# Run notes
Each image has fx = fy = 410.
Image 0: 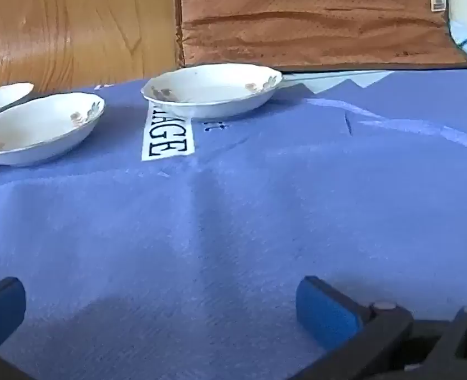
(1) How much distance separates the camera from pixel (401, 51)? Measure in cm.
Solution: Looks like 45.0 centimetres.
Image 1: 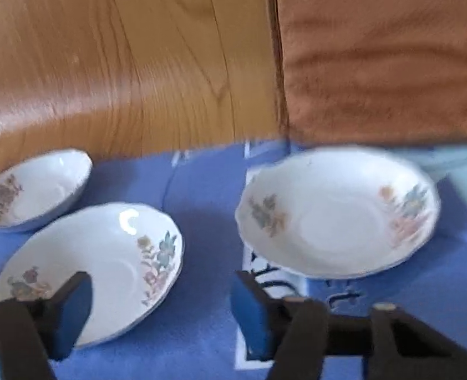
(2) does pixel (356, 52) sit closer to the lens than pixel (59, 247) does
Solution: No.
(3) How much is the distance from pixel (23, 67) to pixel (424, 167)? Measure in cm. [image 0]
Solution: It's about 45.9 centimetres.
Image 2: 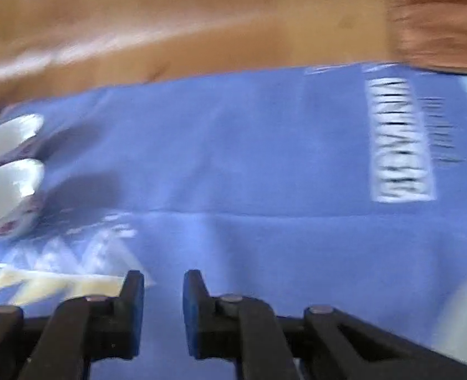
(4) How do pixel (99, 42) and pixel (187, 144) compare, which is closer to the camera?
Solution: Should be pixel (187, 144).
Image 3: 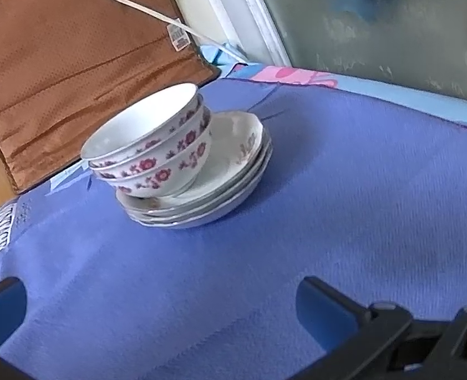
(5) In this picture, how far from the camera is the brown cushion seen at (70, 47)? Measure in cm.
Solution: The brown cushion seen at (70, 47) sits about 58.1 centimetres away.
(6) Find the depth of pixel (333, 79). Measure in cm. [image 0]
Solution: Approximately 38.1 centimetres.
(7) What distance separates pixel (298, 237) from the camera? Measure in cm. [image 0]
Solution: Approximately 18.6 centimetres.
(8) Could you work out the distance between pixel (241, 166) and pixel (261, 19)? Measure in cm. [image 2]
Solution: It comes to 23.7 centimetres.
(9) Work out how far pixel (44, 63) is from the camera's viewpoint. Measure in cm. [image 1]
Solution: That's 38.3 centimetres.
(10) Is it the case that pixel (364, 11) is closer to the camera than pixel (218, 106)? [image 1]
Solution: Yes.
